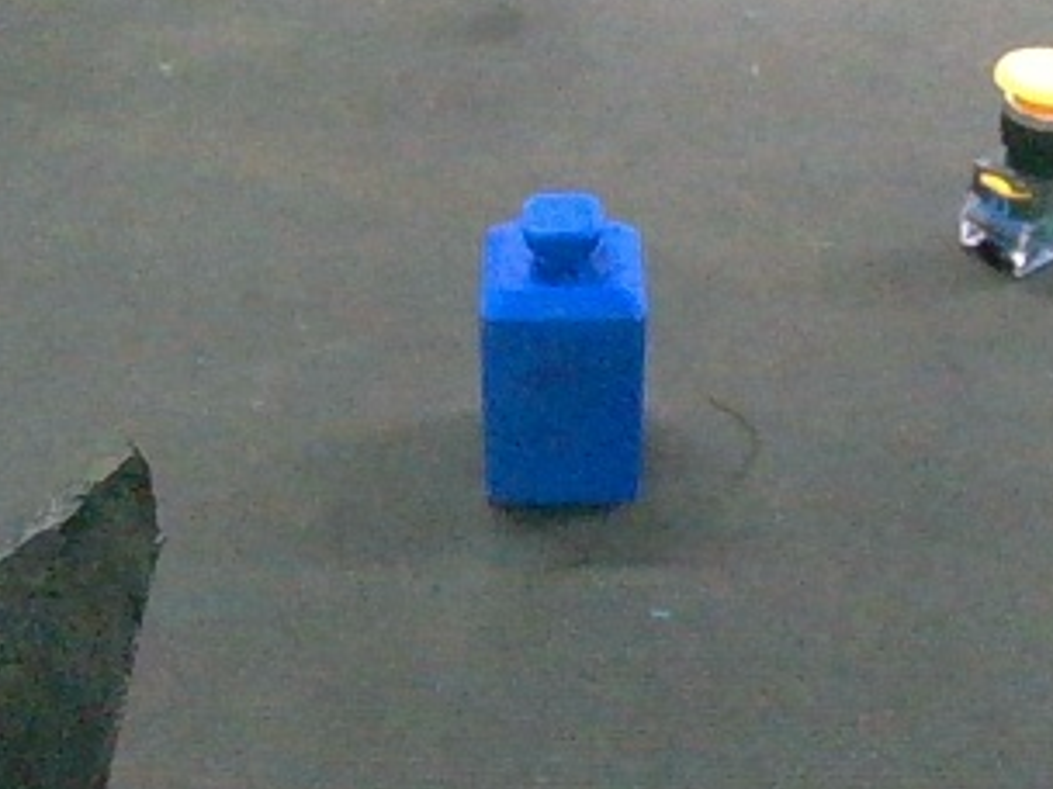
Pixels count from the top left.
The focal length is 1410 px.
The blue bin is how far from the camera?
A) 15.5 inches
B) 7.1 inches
A)
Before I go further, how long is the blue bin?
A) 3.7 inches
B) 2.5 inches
A)
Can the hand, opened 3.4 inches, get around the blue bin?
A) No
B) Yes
B)
